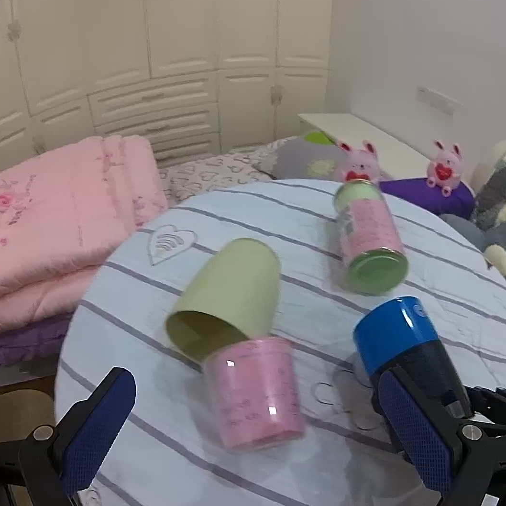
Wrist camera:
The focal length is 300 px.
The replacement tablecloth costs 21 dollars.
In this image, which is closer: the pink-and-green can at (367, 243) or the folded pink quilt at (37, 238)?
the pink-and-green can

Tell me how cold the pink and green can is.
I can't tell the can's temperature from a photo.

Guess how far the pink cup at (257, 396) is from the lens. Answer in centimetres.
17.2 centimetres

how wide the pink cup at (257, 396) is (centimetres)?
5.7 centimetres

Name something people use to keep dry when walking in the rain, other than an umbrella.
A raincoat

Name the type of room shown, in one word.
Bedroom

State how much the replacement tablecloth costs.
21 dollars

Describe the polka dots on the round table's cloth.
It has stripes, not polka dots.

